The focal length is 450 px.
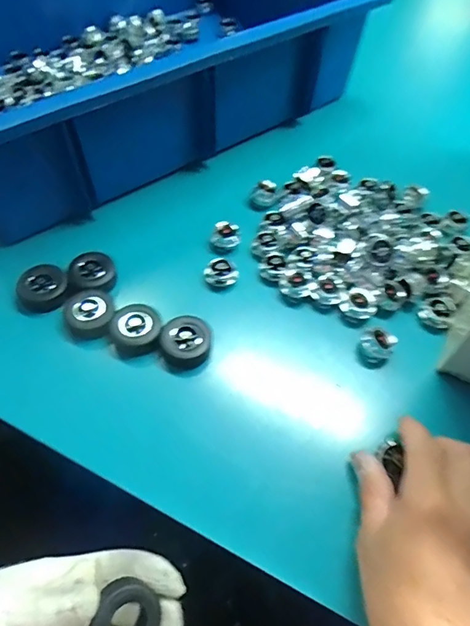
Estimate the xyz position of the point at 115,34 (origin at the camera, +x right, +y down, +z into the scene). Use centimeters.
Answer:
(-15.8, -36.9, 59.0)

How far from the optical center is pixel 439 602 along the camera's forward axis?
0.655 feet

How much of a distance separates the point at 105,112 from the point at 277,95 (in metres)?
0.216

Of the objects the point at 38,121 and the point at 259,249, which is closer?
the point at 38,121

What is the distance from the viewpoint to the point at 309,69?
1.552ft

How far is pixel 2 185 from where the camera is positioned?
0.364 metres

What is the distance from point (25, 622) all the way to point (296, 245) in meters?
0.312

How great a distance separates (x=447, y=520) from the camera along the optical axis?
21.1 centimetres

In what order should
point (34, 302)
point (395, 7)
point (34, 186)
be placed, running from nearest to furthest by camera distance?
point (34, 302) → point (34, 186) → point (395, 7)

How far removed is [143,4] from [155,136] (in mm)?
431

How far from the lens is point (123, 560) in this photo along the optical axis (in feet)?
0.878

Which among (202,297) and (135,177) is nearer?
(202,297)

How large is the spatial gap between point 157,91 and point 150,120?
0.092 feet

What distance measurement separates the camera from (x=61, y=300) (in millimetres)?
349

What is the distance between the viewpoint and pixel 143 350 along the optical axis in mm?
330

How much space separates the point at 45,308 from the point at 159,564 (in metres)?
0.204

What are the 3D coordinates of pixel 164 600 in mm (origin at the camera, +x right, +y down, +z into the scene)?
(-41, 166, 258)

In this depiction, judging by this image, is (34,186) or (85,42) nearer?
(34,186)

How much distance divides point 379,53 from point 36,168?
36.01 inches

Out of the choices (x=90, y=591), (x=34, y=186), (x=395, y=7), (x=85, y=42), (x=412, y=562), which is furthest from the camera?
(x=395, y=7)

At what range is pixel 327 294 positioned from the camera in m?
0.356

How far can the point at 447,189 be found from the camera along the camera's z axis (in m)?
0.946

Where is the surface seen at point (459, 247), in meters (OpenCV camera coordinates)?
(0.198, -0.058, 0.393)
